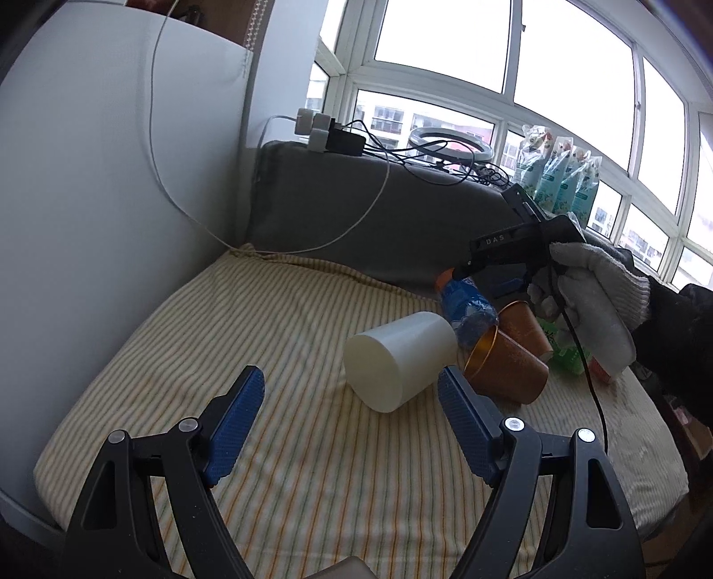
(1) Give me the depth of the orange cup at [508, 364].
Solution: 24.1 cm
(2) camera to the white cup at [400, 356] distance pls
Solution: 21.0 cm
(3) Figure out whether the blue bottle at [467, 307] or the striped cushion at [187, 356] is nearer the camera.
Solution: The striped cushion
